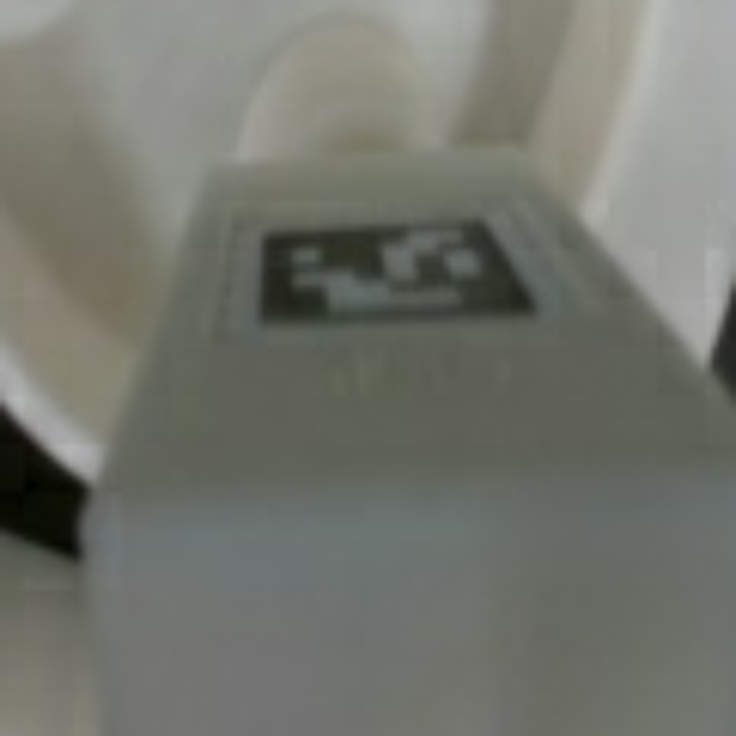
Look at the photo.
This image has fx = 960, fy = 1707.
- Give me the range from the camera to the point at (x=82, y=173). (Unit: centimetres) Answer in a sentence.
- The z-distance from the camera to the point at (x=82, y=173) is 14.0 cm.
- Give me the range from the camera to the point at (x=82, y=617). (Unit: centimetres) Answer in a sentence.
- The z-distance from the camera to the point at (x=82, y=617) is 14.8 cm.
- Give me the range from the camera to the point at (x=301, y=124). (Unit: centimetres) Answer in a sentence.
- The z-distance from the camera to the point at (x=301, y=124) is 13.8 cm.
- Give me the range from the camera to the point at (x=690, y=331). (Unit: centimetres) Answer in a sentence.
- The z-distance from the camera to the point at (x=690, y=331) is 13.9 cm.
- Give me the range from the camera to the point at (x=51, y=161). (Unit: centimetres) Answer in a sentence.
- The z-distance from the camera to the point at (x=51, y=161) is 13.8 cm.
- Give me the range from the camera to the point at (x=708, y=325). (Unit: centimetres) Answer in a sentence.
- The z-distance from the camera to the point at (x=708, y=325) is 13.8 cm.
